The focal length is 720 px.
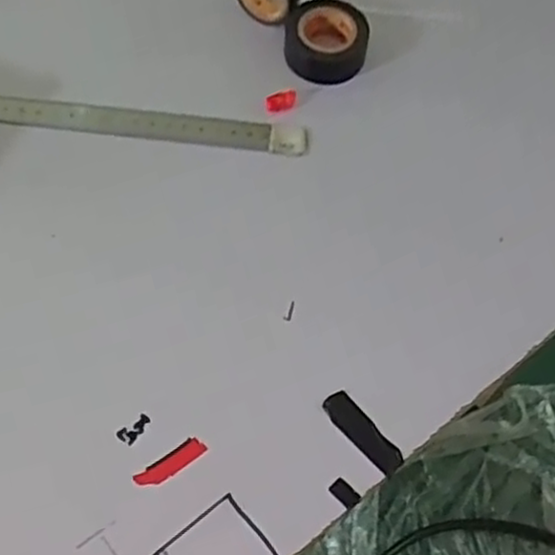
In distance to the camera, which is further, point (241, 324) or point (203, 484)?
point (241, 324)

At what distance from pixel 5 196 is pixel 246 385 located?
0.18 meters

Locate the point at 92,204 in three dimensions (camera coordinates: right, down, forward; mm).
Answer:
(-109, -40, 437)

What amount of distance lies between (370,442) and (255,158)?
189mm

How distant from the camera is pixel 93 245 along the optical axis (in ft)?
1.39

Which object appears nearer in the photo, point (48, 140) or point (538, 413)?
point (48, 140)

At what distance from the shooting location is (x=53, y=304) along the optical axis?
15.77 inches

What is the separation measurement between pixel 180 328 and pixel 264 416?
0.07 meters

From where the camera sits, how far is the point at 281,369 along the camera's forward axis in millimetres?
390

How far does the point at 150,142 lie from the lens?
1.514 feet

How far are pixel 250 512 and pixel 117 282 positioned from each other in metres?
0.15

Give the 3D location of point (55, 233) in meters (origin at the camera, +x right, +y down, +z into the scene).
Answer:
(-0.128, -0.023, 0.423)

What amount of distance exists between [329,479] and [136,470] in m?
0.10

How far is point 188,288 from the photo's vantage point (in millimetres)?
412

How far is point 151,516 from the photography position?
33.5 centimetres

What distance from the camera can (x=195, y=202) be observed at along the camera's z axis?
0.44 metres

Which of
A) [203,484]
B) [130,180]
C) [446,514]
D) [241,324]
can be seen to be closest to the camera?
[203,484]

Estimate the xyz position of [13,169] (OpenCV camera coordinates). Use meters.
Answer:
(-0.156, -0.061, 0.442)

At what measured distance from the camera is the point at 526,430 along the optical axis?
3.535 ft

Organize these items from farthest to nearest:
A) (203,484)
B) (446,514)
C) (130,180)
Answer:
(446,514) > (130,180) > (203,484)

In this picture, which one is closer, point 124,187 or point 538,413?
point 124,187

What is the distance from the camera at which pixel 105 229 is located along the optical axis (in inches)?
16.86

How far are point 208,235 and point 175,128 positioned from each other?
77mm
